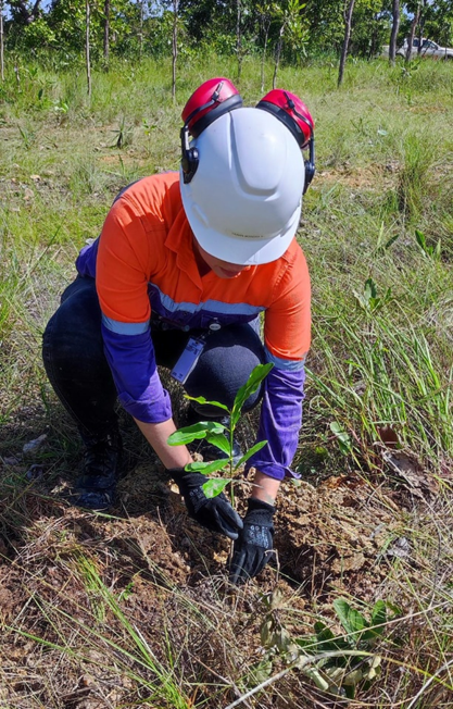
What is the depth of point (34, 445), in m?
1.865
